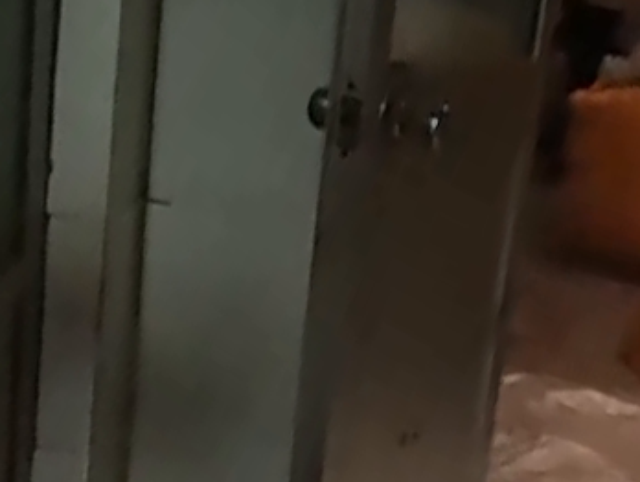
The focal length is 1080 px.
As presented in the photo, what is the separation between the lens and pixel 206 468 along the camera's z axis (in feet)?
5.82

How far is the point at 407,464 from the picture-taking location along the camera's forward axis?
4.823 feet

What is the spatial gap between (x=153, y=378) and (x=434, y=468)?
52.7 cm

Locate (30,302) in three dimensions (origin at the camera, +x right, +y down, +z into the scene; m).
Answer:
(-0.366, 0.078, 1.345)

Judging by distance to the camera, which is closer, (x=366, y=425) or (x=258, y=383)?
(x=366, y=425)

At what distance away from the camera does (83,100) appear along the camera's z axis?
1.31 metres

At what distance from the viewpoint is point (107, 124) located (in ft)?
4.40

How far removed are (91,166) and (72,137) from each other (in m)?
0.05

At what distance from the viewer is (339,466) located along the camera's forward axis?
4.735 ft

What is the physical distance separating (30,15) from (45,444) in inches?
21.85

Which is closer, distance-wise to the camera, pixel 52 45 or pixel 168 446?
pixel 52 45

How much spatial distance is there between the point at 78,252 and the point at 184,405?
0.47m

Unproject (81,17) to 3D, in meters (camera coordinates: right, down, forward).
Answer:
(-0.282, -0.265, 1.256)

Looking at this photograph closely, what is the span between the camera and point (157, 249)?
1713mm

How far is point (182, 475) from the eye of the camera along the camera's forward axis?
1756 mm

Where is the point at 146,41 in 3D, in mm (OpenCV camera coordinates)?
(-230, -264, 1410)

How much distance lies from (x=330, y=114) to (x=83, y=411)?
57.4 centimetres

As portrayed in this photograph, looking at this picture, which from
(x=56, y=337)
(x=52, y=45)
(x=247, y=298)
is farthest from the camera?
(x=247, y=298)

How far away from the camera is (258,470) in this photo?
1.79 metres

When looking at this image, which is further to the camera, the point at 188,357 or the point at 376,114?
the point at 188,357

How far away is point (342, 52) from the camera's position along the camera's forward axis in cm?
106.2

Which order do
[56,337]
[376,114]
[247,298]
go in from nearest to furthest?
1. [376,114]
2. [56,337]
3. [247,298]

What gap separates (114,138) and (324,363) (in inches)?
15.37
